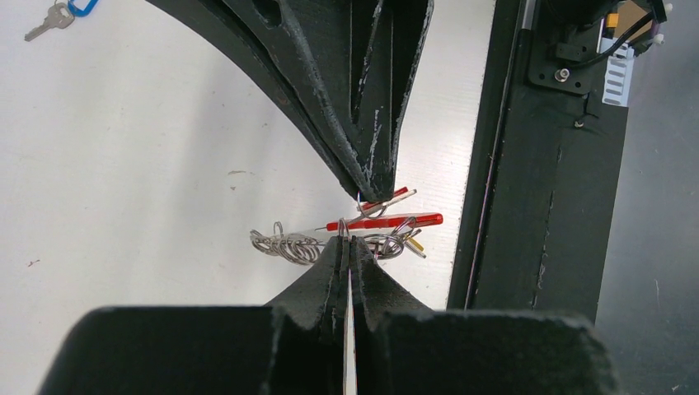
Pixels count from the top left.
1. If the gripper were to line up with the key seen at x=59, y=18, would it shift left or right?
Left
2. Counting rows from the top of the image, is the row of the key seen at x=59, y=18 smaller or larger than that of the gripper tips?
Smaller
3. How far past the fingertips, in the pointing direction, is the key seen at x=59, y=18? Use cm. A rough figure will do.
29 cm
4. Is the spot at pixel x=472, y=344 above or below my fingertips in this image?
Below
